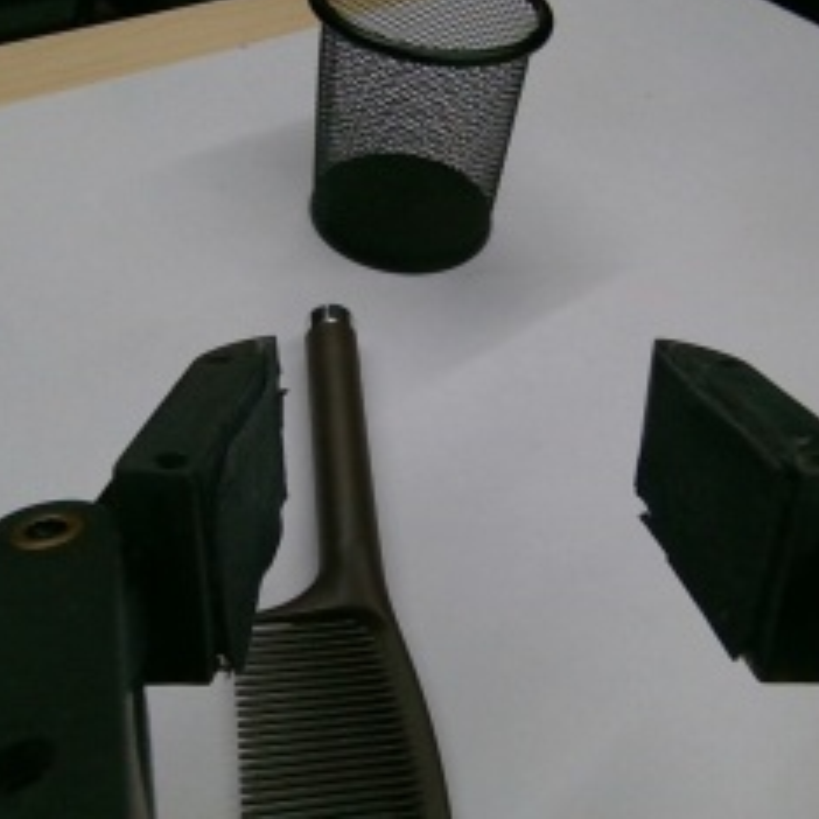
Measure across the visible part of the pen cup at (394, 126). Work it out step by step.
Real size ≈ 7.6 cm
Endpoints: (316, 126), (512, 126)
Apparent size = 512 − 316 = 196 px
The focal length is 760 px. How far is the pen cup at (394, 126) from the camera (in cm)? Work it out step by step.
Distance = focal length × real size / apparent size = 760 × 7.6 / 196 = 29.5 cm
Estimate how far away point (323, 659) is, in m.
0.207
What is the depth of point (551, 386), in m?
0.295
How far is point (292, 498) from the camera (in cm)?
24.9
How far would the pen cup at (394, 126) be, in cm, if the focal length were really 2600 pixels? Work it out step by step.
Distance = focal length × real size / apparent size = 2600 × 7.6 / 196 = 100.8 cm
